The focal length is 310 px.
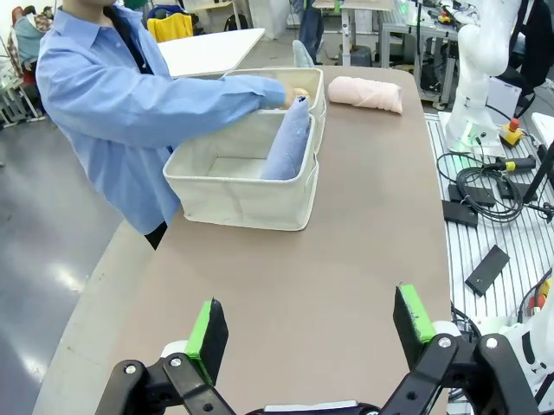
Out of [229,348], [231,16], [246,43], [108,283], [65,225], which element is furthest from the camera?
[231,16]

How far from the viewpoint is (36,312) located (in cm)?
153.7

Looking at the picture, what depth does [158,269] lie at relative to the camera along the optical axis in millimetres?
607

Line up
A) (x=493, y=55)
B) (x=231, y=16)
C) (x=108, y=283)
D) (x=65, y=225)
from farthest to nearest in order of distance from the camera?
(x=231, y=16) → (x=65, y=225) → (x=108, y=283) → (x=493, y=55)

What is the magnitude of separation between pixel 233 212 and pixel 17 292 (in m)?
2.132

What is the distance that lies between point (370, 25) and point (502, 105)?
2.206 meters

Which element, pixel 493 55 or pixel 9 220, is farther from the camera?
pixel 9 220

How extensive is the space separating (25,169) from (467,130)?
385.1cm

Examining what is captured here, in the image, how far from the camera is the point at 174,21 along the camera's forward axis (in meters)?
2.724

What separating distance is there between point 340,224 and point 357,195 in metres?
0.088

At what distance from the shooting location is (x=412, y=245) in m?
0.575

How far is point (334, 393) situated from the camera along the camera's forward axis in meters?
0.424

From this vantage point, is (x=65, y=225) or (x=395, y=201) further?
(x=65, y=225)

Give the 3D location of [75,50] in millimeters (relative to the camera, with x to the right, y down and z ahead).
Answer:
(-388, -312, 460)

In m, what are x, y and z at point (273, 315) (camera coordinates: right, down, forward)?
(-0.005, 0.180, 0.524)

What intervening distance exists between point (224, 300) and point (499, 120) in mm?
2288

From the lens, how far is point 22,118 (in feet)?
11.874

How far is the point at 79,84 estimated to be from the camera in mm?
441

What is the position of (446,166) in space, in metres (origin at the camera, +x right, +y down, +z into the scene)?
(0.545, -0.145, 0.897)

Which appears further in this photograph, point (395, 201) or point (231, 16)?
point (231, 16)

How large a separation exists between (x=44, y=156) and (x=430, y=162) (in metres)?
3.605

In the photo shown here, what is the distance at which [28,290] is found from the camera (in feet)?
5.417

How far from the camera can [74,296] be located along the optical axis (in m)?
1.598
